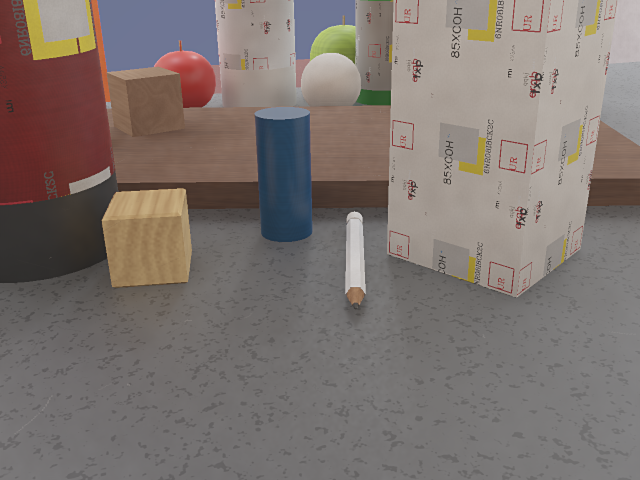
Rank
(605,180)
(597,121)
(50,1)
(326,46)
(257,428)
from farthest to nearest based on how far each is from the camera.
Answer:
(326,46), (605,180), (597,121), (50,1), (257,428)

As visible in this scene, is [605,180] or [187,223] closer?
[187,223]

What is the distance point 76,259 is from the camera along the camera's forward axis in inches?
13.22

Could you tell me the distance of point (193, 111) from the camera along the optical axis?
58.7 cm

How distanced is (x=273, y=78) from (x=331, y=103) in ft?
0.238

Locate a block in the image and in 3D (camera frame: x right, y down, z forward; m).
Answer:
[146, 100], at (-0.130, -0.105, 0.507)

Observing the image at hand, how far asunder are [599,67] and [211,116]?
34.2 centimetres

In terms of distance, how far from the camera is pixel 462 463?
20.9 centimetres

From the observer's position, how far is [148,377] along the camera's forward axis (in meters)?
0.253

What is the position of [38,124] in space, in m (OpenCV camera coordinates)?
(-0.127, -0.052, 0.304)

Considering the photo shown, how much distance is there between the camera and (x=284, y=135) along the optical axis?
1.127ft

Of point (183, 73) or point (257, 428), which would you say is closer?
point (257, 428)

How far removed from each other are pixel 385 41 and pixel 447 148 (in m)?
0.378

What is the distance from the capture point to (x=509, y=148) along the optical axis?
28.4 cm

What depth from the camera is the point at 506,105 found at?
0.915ft

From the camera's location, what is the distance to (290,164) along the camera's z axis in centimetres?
35.0

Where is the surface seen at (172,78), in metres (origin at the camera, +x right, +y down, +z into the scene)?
(-0.112, -0.123, 0.513)

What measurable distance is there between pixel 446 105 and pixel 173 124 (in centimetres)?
28.5
